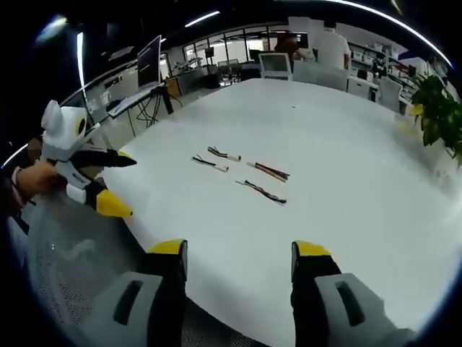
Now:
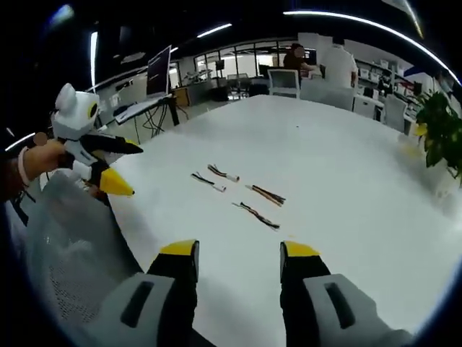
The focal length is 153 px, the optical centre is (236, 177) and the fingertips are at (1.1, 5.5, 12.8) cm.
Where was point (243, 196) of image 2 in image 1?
[247, 174]
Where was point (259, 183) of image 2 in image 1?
[261, 161]
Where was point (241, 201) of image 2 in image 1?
[245, 179]
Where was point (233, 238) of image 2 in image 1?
[240, 216]
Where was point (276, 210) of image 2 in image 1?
[280, 185]
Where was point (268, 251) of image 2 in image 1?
[274, 227]
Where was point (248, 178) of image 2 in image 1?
[250, 157]
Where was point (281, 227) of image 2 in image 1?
[288, 201]
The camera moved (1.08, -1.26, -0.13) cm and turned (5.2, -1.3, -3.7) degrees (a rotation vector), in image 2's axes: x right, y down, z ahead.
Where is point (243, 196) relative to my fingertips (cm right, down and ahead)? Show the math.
In image 1: (247, 174)
Lens distortion: small
Without the rotation = (247, 174) rotated by (-5.2, 1.3, 3.7) degrees = (250, 189)
Disparity in x = 250 − 243 = 7 px, too small to triangulate
Depth ≈ 27.9 cm
Right of the camera = (x − centre x) × depth ÷ focal length = (243 − 236) × 27.9 ÷ 153 = 1.3 cm
Down from the camera = (y − centre y) × depth ÷ focal length = (196 − 177) × 27.9 ÷ 153 = 3.5 cm
From the fingertips = (right, down, depth) − fingertips = (1.3, 3.5, 27.9) − (1.1, 5.5, 12.8) = (0.2, -2.0, 15.1) cm
If I closed now, would that point be between the fingertips? no
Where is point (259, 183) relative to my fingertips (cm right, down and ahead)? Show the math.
In image 1: (261, 161)
Lens distortion: small
Without the rotation = (261, 161) rotated by (-5.2, 1.3, 3.7) degrees = (265, 177)
Disparity in x = 265 − 259 = 6 px, too small to triangulate
Depth ≈ 30.1 cm
Right of the camera ≈ 4.7 cm
Down from the camera ≈ 1.3 cm
From the fingertips = (right, down, depth) − fingertips = (4.7, 1.3, 30.1) − (1.1, 5.5, 12.8) = (3.6, -4.2, 17.3) cm
If I closed now, would that point be between the fingertips? no
